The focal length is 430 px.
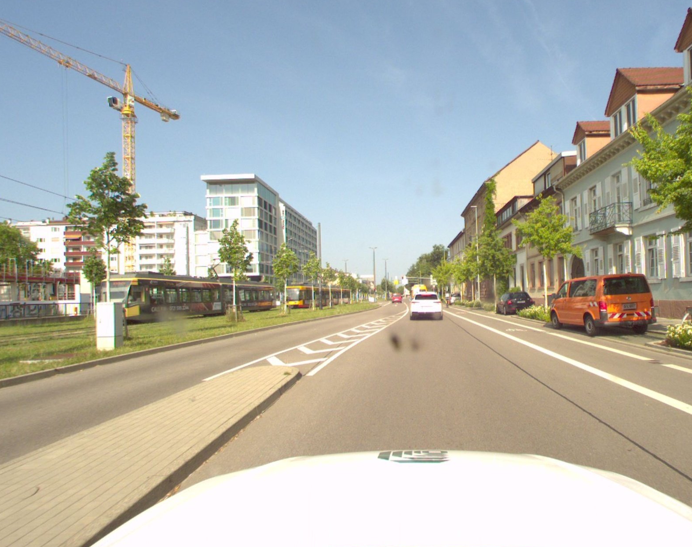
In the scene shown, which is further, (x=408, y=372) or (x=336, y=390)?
(x=408, y=372)

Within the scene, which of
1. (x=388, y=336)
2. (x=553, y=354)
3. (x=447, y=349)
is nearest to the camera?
(x=553, y=354)

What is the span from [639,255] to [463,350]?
12827 mm

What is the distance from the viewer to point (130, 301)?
1212 inches

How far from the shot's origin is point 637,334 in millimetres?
12804

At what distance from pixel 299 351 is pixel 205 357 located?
237 cm

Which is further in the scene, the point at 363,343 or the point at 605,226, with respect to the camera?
the point at 605,226

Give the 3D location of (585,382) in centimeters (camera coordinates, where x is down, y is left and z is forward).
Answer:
(181, -406, 664)

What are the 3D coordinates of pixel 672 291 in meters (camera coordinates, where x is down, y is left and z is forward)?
(0.71, -13.38, 15.72)

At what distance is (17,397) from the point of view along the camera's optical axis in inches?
294

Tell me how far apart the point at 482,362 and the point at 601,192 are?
17912mm

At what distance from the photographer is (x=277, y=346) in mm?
13390

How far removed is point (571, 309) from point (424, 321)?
1085 cm

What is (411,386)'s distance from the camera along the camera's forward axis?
7013 mm

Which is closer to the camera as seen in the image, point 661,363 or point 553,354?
point 661,363

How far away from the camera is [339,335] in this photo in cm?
1728

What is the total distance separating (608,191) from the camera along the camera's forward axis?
21.0 metres

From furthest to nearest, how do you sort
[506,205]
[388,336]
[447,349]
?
[506,205]
[388,336]
[447,349]

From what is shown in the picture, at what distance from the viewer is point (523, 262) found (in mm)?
37234

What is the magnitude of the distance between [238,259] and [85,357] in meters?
14.0

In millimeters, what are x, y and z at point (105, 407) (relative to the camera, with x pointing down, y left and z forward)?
(1876, 3312, 6504)

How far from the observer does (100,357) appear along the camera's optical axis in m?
10.9

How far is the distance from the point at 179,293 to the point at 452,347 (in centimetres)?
2744
